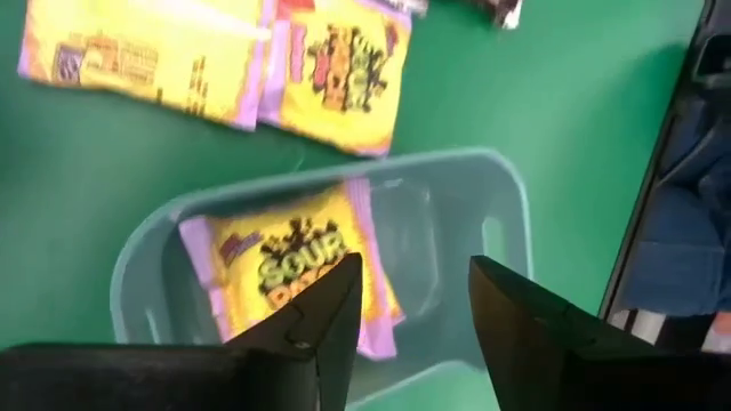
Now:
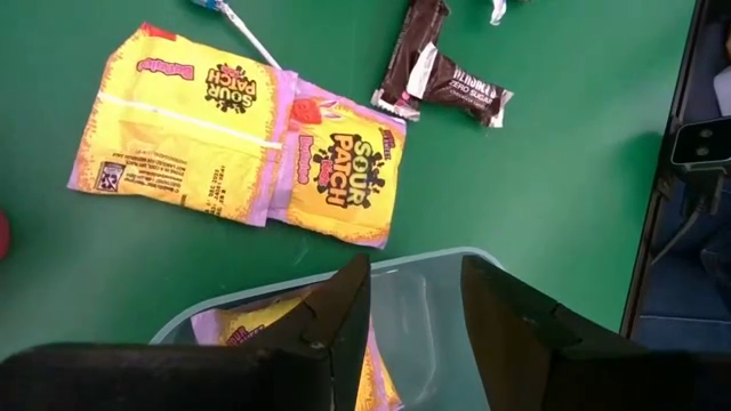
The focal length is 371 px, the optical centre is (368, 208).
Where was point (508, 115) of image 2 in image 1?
[524, 14]
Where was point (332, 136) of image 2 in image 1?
[329, 27]
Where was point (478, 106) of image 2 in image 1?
[492, 2]
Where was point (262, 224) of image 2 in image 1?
[252, 126]
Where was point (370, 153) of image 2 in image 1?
[371, 50]
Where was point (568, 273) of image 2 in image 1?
[574, 192]
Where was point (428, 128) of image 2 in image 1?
[436, 23]
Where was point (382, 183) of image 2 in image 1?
[384, 85]
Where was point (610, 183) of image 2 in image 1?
[626, 98]
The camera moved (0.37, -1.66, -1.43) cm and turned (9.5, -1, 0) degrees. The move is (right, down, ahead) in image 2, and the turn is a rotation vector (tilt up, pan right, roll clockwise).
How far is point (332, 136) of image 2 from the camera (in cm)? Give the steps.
In image 1: (329, 27)
Lens distortion: small
With the camera's turn undone = (329, 27) rotated by (-9.5, 1, 0) degrees = (338, 98)
Disparity in y = 98 − 136 = -38 px
Pixels from centre = 98 − 208 = -110 px
Depth = (focal length × move down − pixels from centre × move ahead) / disparity = (371 × (-1.66) − (-110) × (-1.43)) / (-38) = (-615.86 − 157.3) / (-38) = -773.16 / (-38) = 20.3 cm
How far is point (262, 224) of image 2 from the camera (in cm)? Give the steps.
In image 1: (252, 126)
Lens distortion: small
With the camera's turn undone = (252, 126) rotated by (-9.5, 1, 0) degrees = (262, 189)
Disparity in y = 189 − 224 = -35 px
Pixels from centre = 189 − 208 = -19 px
Depth = (focal length × move down − pixels from centre × move ahead) / disparity = (371 × (-1.66) − (-19) × (-1.43)) / (-35) = (-615.86 − 27.17) / (-35) = -643.03 / (-35) = 18.4 cm
